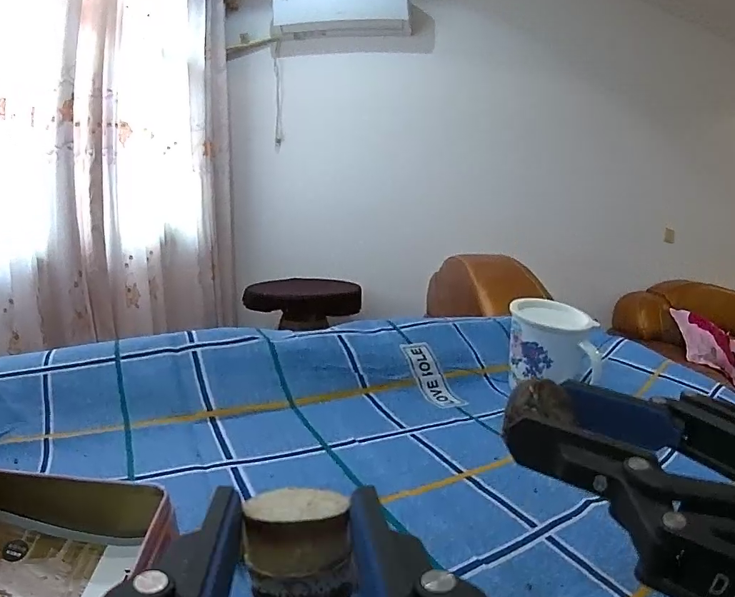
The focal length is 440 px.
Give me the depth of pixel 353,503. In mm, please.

About 105 millimeters from the camera.

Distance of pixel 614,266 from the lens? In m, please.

Maybe 2.526 meters.

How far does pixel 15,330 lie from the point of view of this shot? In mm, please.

Close to 942 millimeters.

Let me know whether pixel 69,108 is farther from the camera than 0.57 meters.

yes

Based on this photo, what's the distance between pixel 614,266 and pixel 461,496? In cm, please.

Around 276.3 centimeters, point to point.

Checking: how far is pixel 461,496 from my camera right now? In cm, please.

Maybe 27.1 centimeters.

